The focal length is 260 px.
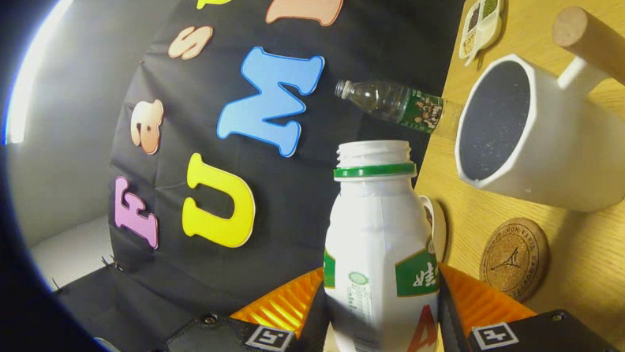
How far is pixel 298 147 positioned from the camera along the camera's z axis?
2.554 feet

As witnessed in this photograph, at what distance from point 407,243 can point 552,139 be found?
0.071 m

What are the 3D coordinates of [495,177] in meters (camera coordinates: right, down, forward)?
(0.063, 0.002, 0.074)

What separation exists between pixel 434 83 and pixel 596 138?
74.6cm

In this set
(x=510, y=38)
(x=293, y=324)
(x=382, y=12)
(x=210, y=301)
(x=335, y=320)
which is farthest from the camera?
(x=210, y=301)

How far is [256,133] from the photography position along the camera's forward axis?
0.808 meters

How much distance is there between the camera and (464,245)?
242 mm

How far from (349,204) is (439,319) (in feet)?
0.260

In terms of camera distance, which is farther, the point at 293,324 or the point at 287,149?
the point at 287,149

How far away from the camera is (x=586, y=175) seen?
5.9 cm

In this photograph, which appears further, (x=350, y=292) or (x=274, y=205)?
(x=274, y=205)

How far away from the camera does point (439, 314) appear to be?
0.096 meters

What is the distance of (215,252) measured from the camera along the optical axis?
861 millimetres

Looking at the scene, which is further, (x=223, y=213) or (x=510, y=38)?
(x=223, y=213)

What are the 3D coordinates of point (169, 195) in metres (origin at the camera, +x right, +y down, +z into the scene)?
(-0.574, 0.090, 0.904)

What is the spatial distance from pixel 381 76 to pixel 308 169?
394 millimetres

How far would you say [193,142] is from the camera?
2.844 feet

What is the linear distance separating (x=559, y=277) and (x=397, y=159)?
0.442 feet

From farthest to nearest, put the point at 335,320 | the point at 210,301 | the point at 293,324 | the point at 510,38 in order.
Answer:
the point at 210,301 > the point at 510,38 > the point at 335,320 > the point at 293,324

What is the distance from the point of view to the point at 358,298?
9.7 cm

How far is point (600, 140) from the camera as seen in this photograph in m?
0.051

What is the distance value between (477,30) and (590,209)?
0.430 m

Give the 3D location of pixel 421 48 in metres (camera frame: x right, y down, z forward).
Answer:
(0.318, -0.470, 0.675)
